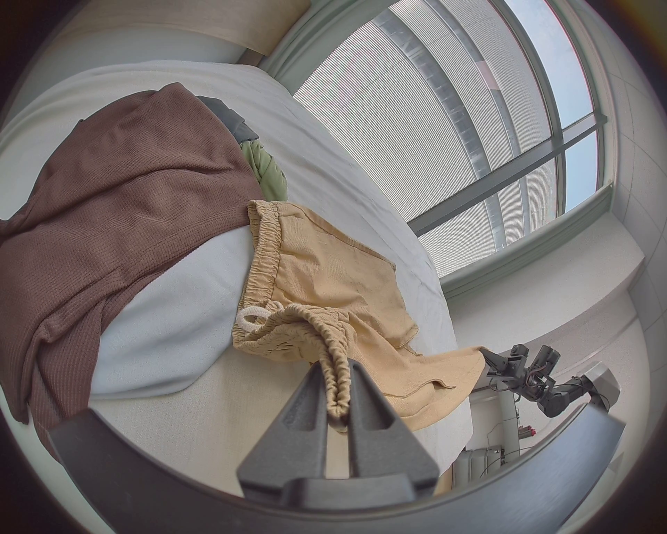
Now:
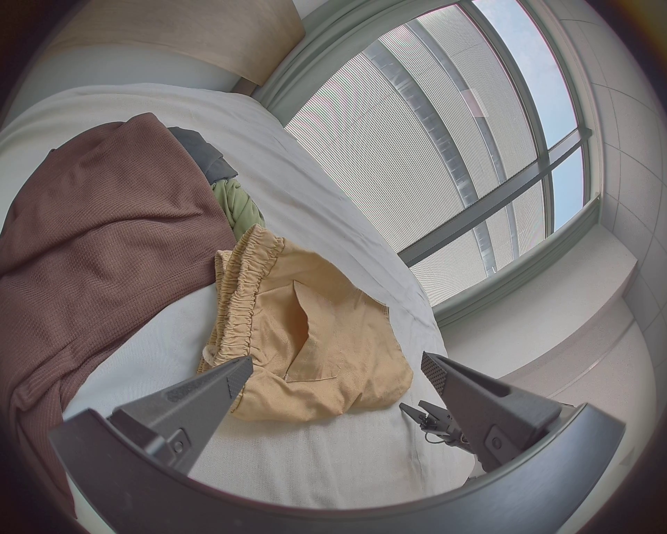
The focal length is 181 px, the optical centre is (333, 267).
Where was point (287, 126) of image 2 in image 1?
[295, 94]
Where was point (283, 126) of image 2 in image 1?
[292, 95]
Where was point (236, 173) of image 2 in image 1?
[257, 136]
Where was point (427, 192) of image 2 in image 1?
[438, 162]
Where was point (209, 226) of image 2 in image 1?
[241, 178]
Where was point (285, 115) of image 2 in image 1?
[292, 84]
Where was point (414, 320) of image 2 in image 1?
[421, 284]
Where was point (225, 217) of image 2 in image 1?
[253, 172]
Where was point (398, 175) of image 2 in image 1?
[409, 144]
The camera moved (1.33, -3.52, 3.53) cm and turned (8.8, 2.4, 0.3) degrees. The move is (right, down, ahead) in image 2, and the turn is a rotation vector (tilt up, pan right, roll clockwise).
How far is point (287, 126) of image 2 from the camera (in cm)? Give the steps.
Match in image 1: (295, 94)
Lens distortion: too large to triangulate
Depth: about 90.0 cm
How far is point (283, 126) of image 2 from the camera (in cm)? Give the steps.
Match in image 1: (292, 95)
Lens distortion: too large to triangulate
Depth: about 85.9 cm
